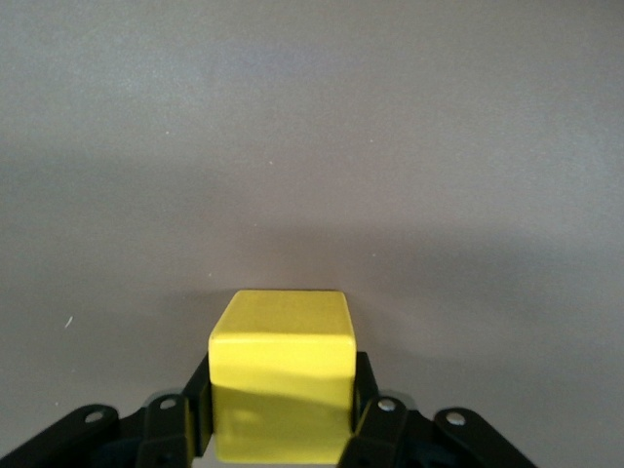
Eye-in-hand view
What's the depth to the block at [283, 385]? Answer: about 12.7 centimeters
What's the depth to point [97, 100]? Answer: about 15.5 centimeters
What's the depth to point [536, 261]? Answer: about 16.5 centimeters
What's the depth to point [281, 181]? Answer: about 16.0 centimeters
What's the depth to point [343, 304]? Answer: about 15.4 centimeters
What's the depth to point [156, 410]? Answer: about 11.1 centimeters
